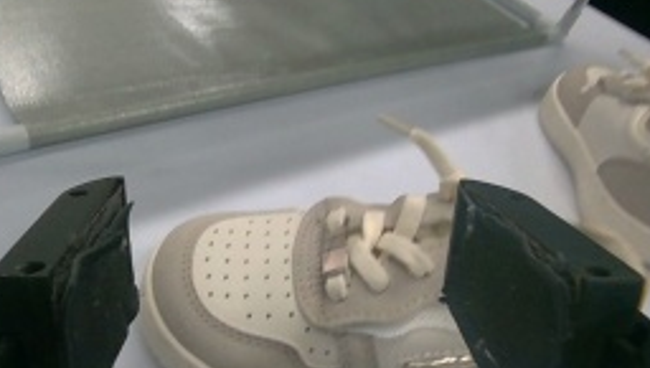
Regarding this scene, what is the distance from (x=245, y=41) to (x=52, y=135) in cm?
15.0

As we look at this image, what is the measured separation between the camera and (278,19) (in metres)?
0.38

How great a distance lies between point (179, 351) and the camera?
159mm

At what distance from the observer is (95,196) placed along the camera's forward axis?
0.291 feet

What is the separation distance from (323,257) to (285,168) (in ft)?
0.36

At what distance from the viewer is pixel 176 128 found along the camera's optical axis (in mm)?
266

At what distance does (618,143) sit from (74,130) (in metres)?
0.28

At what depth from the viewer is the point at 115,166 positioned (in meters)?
0.23

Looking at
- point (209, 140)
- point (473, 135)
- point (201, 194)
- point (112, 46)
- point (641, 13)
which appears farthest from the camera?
point (641, 13)

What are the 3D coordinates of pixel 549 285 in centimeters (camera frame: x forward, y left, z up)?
(8.2, -3.2, -1.5)

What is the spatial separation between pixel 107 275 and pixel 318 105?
0.25 meters

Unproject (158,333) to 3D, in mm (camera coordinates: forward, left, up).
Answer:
(163, 52, -46)

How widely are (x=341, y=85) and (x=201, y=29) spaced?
9.2 cm

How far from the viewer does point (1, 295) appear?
0.07m

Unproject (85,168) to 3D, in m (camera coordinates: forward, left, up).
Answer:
(0.226, 0.103, 0.007)

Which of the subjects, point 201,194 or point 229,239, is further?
point 201,194

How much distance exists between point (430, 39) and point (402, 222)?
0.963ft

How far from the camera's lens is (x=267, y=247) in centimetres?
17.2

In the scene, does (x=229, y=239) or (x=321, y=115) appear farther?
(x=321, y=115)

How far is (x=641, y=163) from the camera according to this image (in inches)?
11.87

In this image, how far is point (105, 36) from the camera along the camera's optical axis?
300 millimetres

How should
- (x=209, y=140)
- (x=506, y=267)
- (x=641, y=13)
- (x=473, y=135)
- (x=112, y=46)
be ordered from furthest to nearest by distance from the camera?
(x=641, y=13)
(x=473, y=135)
(x=112, y=46)
(x=209, y=140)
(x=506, y=267)
